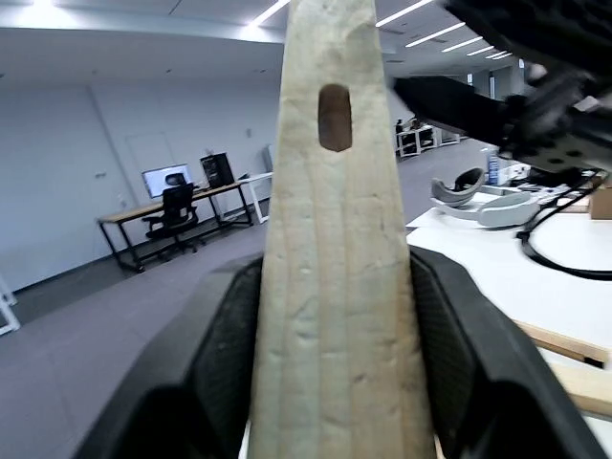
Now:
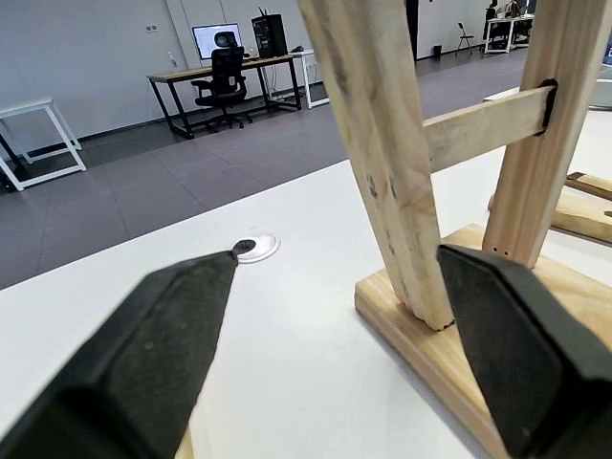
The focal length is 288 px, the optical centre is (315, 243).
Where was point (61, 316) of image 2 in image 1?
out of view
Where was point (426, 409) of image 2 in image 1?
out of view
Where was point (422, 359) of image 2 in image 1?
out of view
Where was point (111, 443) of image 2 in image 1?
on the gripper
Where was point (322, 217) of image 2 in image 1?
hidden
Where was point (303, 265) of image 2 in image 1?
out of view
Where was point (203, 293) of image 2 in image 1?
on the gripper
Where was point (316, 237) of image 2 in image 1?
hidden
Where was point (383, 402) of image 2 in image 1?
out of view
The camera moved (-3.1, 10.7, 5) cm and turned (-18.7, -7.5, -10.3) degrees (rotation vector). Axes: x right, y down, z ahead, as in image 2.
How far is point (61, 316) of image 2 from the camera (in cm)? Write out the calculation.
Match in image 1: out of view, so can't triangulate
Depth ≈ 29.3 cm
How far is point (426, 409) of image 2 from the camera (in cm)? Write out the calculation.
Match in image 1: out of view, so can't triangulate
Depth ≈ 18.0 cm
